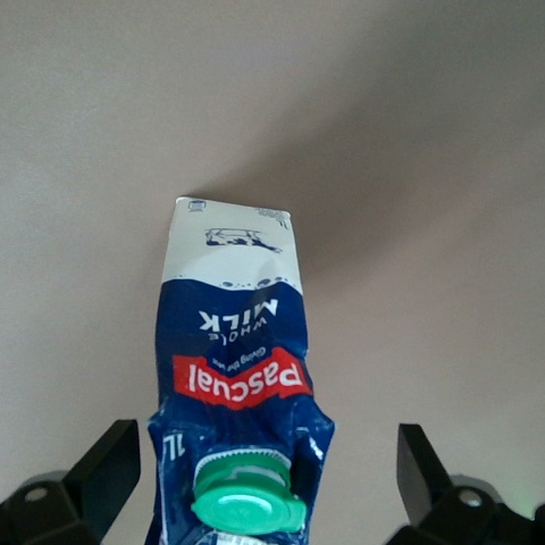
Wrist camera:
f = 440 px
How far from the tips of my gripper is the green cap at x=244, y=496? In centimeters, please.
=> Around 4 cm to the green cap at x=244, y=496.
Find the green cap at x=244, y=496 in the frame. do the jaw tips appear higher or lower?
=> The jaw tips are higher in the frame.
